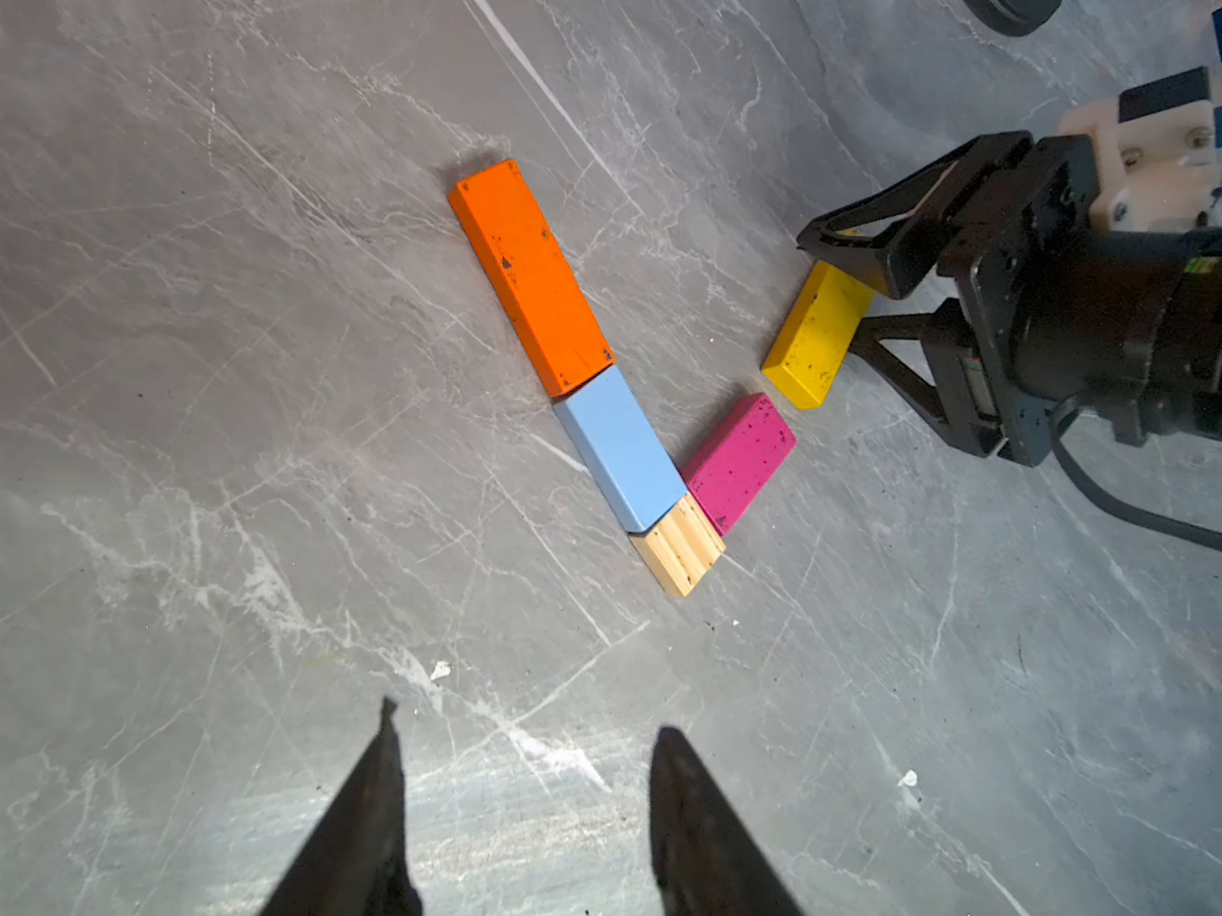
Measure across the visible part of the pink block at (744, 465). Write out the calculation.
Physical size ≈ 3.3 cm
Opposite edges: (708, 436), (766, 483)
Size in the image = √((766 − 708)² + (483 − 436)²) = 75 px
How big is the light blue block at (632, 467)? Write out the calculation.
Physical size ≈ 6.0 cm
Opposite edges: (584, 385), (661, 517)
Size in the image = √((661 − 584)² + (517 − 385)²) = 153 px
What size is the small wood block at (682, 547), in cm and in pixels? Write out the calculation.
Physical size ≈ 3.2 cm
Opposite edges: (652, 570), (712, 526)
Size in the image = √((712 − 652)² + (570 − 526)²) = 74 px
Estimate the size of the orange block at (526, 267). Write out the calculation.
Physical size ≈ 8.8 cm
Opposite edges: (479, 174), (585, 382)
Size in the image = √((585 − 479)² + (382 − 174)²) = 233 px
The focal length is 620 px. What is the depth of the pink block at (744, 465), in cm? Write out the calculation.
Distance from the camera = focal length × physical size / size in the image = 620 × 3.3 / 75 = 27.3 cm
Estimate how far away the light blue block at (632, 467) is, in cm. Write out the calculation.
Distance from the camera = focal length × physical size / size in the image = 620 × 6.0 / 153 = 24.3 cm
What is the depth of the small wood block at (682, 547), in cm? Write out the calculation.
Distance from the camera = focal length × physical size / size in the image = 620 × 3.2 / 74 = 26.8 cm
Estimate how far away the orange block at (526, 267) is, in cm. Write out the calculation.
Distance from the camera = focal length × physical size / size in the image = 620 × 8.8 / 233 = 23.4 cm
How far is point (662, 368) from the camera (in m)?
0.285
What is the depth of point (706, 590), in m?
0.278
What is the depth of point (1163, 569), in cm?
41.3
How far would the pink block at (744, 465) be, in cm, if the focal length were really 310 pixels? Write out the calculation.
Distance from the camera = focal length × physical size / size in the image = 310 × 3.3 / 75 = 13.6 cm
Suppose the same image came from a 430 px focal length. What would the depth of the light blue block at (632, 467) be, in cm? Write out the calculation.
Distance from the camera = focal length × physical size / size in the image = 430 × 6.0 / 153 = 16.9 cm
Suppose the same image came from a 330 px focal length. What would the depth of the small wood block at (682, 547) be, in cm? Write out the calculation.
Distance from the camera = focal length × physical size / size in the image = 330 × 3.2 / 74 = 14.3 cm
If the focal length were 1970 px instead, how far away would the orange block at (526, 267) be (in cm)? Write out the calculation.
Distance from the camera = focal length × physical size / size in the image = 1970 × 8.8 / 233 = 74.4 cm
